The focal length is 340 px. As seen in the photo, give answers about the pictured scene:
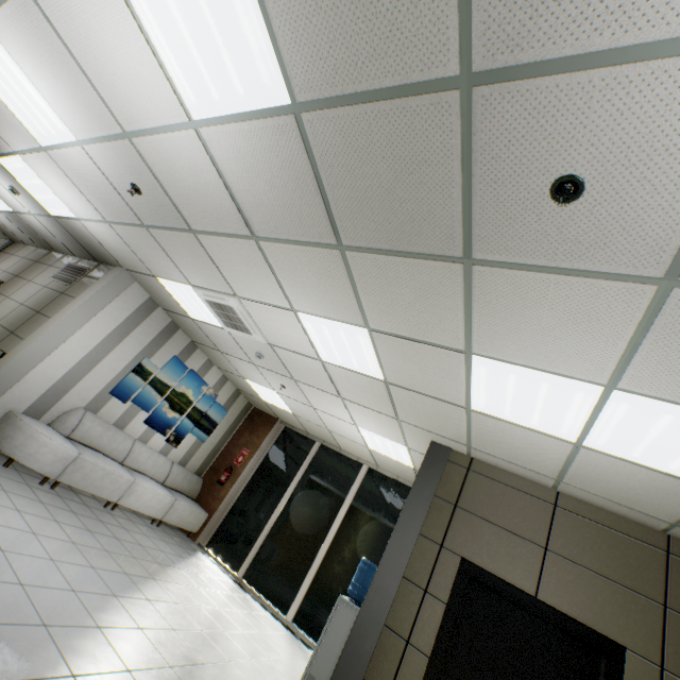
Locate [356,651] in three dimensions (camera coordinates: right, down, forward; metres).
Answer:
(0.18, 3.34, 3.64)

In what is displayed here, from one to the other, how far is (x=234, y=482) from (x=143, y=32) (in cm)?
835

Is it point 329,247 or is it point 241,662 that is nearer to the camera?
point 329,247

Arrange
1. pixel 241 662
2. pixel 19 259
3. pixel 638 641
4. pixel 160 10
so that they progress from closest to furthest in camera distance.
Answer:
pixel 160 10, pixel 638 641, pixel 241 662, pixel 19 259

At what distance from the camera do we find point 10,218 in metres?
7.44

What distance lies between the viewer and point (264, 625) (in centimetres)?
539

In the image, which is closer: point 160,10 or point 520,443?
point 160,10

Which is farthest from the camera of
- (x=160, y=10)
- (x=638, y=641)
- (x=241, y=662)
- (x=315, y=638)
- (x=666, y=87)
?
(x=315, y=638)

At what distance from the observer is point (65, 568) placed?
11.0ft

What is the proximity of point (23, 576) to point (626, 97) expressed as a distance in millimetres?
4997

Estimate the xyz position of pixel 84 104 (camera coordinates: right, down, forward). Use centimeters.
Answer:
(-228, -210, 304)

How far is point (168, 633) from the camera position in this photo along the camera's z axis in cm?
342

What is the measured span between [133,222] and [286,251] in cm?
259

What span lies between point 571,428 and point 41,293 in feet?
28.0

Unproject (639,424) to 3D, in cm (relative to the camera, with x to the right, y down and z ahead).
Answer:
(226, 64, 257)

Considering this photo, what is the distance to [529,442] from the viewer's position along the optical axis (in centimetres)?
357

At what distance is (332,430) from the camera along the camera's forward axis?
7.30m

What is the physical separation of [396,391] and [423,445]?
1486 millimetres

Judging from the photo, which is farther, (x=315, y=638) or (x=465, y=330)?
(x=315, y=638)

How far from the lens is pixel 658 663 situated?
3.04 meters

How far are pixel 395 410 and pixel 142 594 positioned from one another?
3676mm

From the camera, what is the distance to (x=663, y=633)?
3.15 metres

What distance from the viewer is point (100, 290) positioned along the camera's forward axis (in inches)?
228
